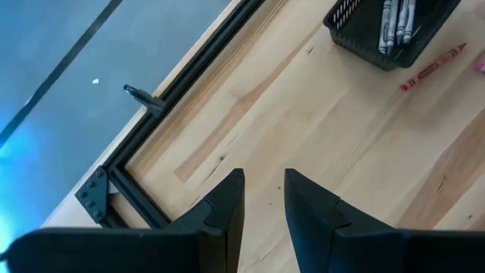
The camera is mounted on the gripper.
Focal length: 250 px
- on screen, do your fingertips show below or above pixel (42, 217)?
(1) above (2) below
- (1) above
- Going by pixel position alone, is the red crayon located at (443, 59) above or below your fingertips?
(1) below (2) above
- (2) above
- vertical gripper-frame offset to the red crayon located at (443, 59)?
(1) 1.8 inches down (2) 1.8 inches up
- (2) 1.8 inches up
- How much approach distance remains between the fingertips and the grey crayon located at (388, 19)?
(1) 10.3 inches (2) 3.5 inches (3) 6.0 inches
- (1) 10.3 inches
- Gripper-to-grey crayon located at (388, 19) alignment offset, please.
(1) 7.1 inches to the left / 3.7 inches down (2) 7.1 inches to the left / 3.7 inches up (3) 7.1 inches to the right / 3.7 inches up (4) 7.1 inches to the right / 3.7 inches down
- (3) 7.1 inches to the right / 3.7 inches up
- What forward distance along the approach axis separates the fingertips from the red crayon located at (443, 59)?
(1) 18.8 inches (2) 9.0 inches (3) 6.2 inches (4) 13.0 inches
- (2) 9.0 inches
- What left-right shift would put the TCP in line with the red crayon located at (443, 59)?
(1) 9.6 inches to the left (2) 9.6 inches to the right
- (2) 9.6 inches to the right
